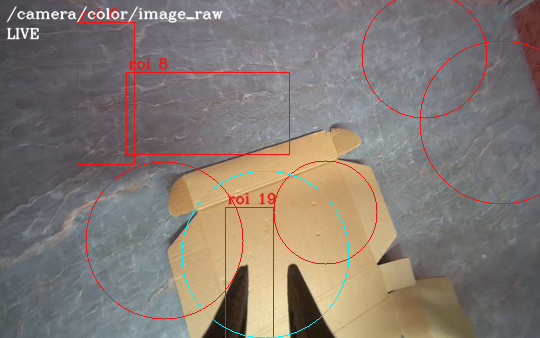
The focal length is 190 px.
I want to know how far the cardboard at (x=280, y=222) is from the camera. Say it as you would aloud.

Nine inches.

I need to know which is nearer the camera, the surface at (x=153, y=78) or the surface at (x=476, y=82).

The surface at (x=153, y=78).

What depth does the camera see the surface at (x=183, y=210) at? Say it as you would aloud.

Eight inches.

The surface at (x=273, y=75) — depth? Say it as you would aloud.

Ten inches.

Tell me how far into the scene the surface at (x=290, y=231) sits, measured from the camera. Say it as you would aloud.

Nine inches.

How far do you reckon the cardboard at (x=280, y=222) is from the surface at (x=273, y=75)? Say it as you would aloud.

Seven inches.

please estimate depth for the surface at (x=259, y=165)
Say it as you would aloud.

Nine inches.

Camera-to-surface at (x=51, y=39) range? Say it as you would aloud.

Eight inches.

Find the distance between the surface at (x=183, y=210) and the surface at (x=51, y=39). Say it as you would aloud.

Nine inches.

